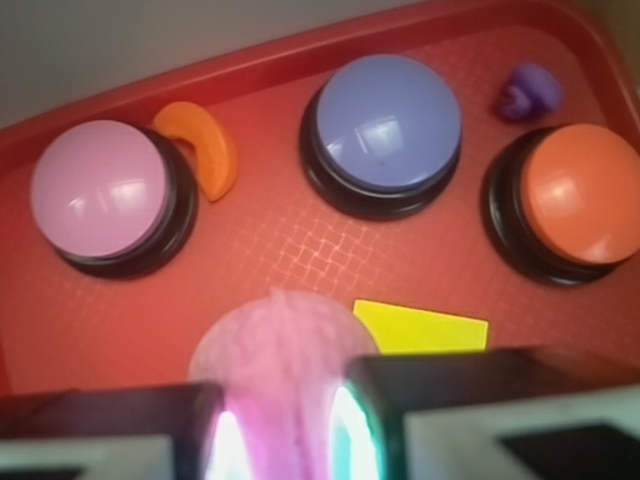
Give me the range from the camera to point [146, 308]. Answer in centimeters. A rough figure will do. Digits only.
22

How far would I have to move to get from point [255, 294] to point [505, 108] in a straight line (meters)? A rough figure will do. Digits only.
0.17

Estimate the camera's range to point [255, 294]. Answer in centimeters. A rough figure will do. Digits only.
22

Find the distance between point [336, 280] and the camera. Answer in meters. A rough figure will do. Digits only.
0.22

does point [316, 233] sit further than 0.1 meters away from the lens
Yes.

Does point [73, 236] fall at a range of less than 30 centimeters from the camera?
Yes.

